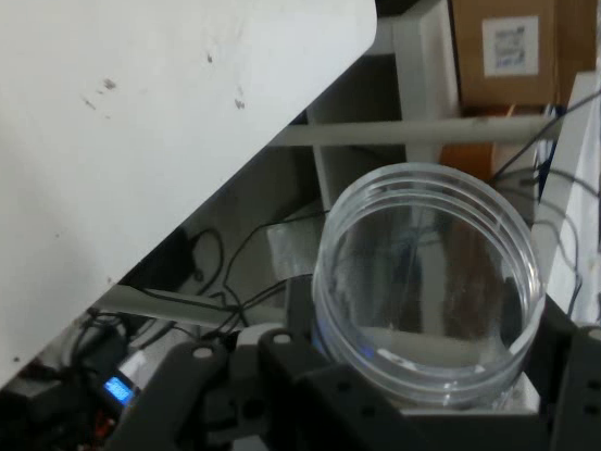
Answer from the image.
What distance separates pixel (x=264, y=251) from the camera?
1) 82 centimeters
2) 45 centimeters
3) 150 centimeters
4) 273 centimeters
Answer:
3)
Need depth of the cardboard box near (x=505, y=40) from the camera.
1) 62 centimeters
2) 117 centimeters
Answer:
2)
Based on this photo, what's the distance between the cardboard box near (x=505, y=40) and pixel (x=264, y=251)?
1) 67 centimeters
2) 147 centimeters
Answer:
1)
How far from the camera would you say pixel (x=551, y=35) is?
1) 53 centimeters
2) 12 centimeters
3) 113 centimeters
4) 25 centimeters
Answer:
3)
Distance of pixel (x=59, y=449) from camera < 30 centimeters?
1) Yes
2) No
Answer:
2)
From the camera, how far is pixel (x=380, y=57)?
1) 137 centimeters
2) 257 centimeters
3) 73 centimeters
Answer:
1)
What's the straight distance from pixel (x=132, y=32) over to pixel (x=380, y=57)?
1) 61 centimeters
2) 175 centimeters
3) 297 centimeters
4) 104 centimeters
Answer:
4)
